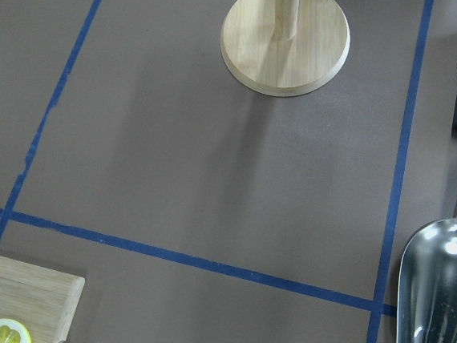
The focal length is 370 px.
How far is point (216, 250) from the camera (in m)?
0.383
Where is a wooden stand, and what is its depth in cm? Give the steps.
Location: (285, 44)
Endpoints: (221, 46), (348, 46)
Apparent size = 348 − 221 = 127 px
True size ≈ 14.6 cm
Distance = focal length × true size / apparent size = 370 × 14.6 / 127 = 42.5 cm
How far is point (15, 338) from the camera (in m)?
0.349
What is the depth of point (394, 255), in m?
0.374
